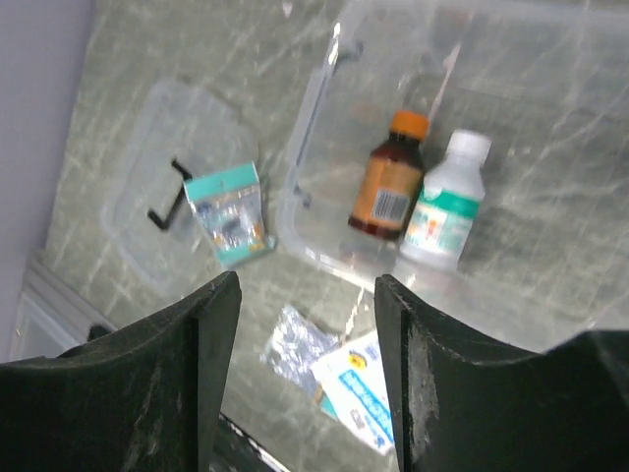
Physically, the white bottle is about 0.10m in length.
In reality, the white bottle is 0.04m wide.
The orange cap appears at a camera distance of 0.29m.
The direct distance between the white bottle near (x=453, y=192) and the orange cap near (x=409, y=123) works out to 0.06m.
